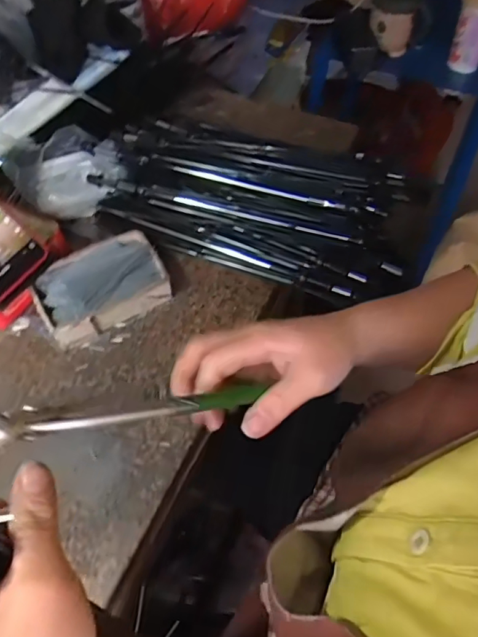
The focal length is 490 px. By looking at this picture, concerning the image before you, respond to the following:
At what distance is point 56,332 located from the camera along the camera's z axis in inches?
19.05

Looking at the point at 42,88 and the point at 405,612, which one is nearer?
the point at 405,612

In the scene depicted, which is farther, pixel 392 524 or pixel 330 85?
pixel 330 85

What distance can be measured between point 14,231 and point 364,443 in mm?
376

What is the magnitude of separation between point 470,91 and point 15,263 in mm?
934

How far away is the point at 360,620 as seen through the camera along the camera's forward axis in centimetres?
24.5

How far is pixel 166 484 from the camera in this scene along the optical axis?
1.436ft

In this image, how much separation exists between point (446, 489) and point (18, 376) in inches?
16.33

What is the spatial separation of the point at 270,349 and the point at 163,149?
0.356 metres

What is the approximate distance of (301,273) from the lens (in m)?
0.531

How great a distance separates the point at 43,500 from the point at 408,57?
94.9 centimetres

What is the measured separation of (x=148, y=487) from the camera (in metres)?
0.434

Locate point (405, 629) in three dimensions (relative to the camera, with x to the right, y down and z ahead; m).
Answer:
(0.075, 0.139, 0.225)

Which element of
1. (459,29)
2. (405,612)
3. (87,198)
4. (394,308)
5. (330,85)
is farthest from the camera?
(330,85)

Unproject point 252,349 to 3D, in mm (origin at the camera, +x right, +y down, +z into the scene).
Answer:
(9, 19, 312)

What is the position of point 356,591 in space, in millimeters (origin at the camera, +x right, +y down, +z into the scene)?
(60, 139, 257)

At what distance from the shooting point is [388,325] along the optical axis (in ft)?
1.137

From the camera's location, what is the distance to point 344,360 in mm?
315

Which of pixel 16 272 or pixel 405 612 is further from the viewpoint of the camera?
pixel 16 272

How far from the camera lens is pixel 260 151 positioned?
0.563 m

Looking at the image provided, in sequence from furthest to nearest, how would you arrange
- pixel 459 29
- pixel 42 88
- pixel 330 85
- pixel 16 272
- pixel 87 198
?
pixel 330 85, pixel 459 29, pixel 42 88, pixel 87 198, pixel 16 272

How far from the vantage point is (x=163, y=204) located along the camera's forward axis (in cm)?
56.7

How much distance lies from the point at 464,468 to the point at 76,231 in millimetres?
506
